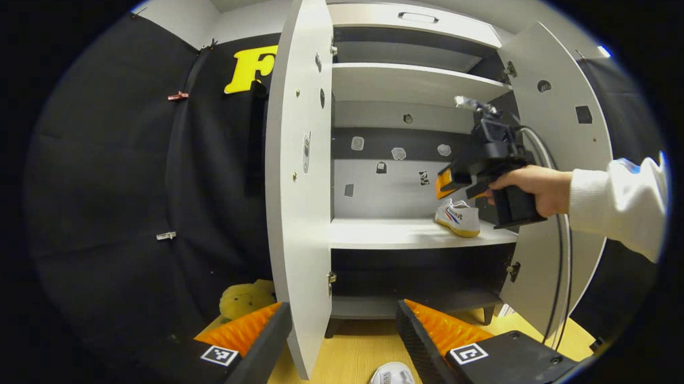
- Camera-to-pixel (495, 155) range?
- Around 22.0cm.
- Point to the cabinet. Write 'missing' for anything that's not in the picture.
- (410, 160)
